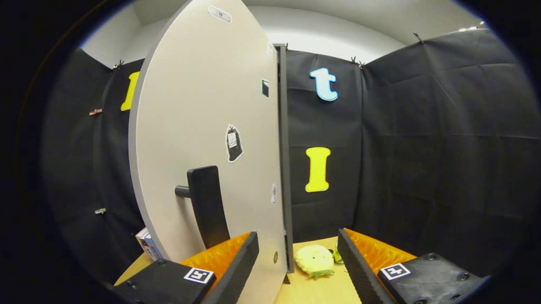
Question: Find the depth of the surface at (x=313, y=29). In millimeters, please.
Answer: 996 mm

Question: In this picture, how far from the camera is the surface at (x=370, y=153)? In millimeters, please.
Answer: 1000 mm

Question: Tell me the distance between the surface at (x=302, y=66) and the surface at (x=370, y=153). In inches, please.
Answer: 30.6 in

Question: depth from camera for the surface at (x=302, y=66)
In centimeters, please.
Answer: 96.6 cm

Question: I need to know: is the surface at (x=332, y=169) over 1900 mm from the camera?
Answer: No

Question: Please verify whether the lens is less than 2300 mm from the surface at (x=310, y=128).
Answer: Yes

